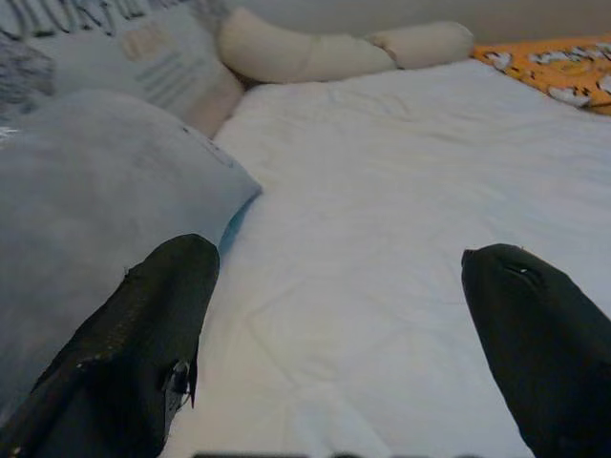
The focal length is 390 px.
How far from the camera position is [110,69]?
0.60 metres

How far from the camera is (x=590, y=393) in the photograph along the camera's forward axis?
0.199 ft

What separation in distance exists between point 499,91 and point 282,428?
88.5 centimetres

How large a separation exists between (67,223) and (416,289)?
0.31 m

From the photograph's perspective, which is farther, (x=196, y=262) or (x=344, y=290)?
(x=344, y=290)

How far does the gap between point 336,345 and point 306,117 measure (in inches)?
25.33

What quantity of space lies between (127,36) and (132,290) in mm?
734

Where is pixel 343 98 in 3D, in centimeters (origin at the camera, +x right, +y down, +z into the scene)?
(8.7, -32.7, 96.0)

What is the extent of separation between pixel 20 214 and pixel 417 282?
34.7 centimetres

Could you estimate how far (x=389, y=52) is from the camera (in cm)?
114.4

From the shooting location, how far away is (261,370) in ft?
1.09

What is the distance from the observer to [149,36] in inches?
28.72

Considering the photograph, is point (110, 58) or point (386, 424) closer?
point (386, 424)

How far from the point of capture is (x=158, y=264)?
0.08 metres

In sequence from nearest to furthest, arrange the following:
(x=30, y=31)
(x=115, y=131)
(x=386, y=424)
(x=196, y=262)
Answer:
(x=196, y=262) < (x=386, y=424) < (x=115, y=131) < (x=30, y=31)

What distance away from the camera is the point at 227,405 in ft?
1.01

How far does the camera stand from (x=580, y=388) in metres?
0.06

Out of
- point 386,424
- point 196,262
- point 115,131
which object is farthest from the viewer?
point 115,131

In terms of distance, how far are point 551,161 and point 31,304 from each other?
2.179 ft

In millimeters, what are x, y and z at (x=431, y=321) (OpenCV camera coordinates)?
(114, 82, 357)

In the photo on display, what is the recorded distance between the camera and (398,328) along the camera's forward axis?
354 millimetres

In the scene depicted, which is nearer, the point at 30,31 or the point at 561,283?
the point at 561,283

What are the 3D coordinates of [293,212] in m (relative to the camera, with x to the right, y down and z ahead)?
(-0.020, -0.026, 0.543)
